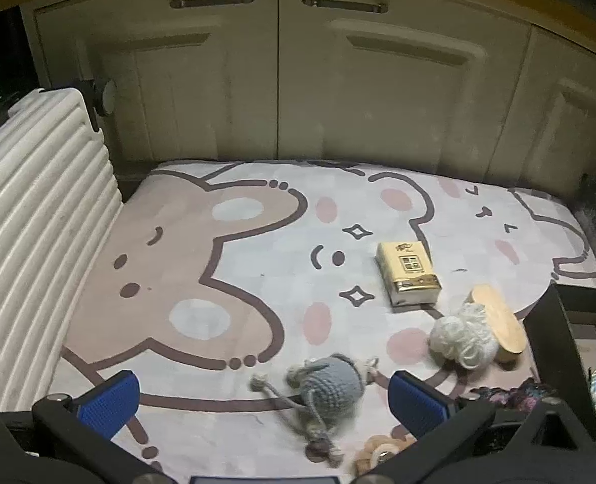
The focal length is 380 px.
- What distance is the surface at (x=145, y=2) from the camera at?
- 41.7 cm
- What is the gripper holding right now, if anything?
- Nothing
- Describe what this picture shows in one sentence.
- A gripper with blue pads reaches over a cartoon-printed surface scattered with small items, including a gray crocheted toy, a yellow and white packet and a ball of white yarn, with cabinet doors behind.
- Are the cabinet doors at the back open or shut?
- The cabinet doors are shut.
- what is distance of the cartoon mat located at (x=213, y=241) to the camera
- 45.7 cm
- Find the real distance, not the image one, between the surface at (x=345, y=389) and the cartoon mat located at (x=213, y=241).
- 25.2 cm
